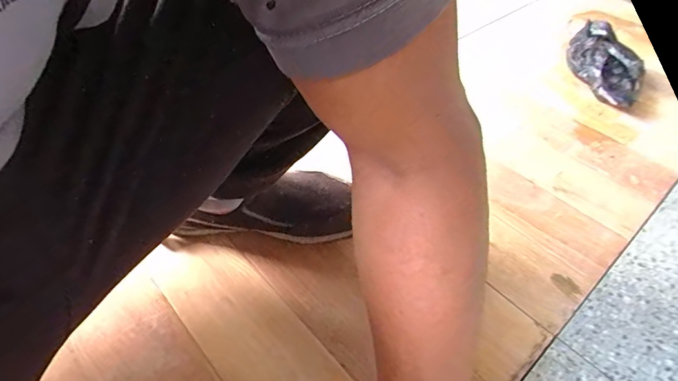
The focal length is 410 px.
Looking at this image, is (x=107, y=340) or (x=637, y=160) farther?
(x=637, y=160)

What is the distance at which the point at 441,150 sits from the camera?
0.215 meters

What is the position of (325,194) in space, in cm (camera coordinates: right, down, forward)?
(-1.8, 0.5, 52.3)

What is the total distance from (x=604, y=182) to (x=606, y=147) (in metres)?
0.102

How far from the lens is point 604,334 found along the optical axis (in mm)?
474

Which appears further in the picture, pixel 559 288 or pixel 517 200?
pixel 517 200

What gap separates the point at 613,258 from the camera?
55.0cm

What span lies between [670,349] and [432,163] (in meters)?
0.451

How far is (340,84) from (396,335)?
146mm

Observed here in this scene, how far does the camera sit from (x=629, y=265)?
1.791 feet

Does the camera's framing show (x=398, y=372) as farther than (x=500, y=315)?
No

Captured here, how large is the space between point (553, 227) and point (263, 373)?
1.421ft

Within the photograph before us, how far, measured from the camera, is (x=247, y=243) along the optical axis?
0.528m

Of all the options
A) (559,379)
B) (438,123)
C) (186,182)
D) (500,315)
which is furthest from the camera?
(500,315)

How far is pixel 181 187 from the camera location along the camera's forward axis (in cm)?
28.5

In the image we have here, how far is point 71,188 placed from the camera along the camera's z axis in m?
0.237

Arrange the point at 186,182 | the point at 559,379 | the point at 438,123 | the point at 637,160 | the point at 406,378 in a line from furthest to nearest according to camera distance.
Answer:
1. the point at 637,160
2. the point at 559,379
3. the point at 186,182
4. the point at 406,378
5. the point at 438,123

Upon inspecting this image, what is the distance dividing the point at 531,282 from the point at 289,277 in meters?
0.298

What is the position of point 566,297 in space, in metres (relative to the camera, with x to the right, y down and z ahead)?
(0.277, 0.130, 0.503)

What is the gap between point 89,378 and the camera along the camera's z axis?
0.414 meters

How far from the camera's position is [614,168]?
70.2 centimetres

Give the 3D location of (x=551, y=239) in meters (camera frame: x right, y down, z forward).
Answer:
(0.292, 0.067, 0.569)

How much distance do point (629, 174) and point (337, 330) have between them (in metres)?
0.568
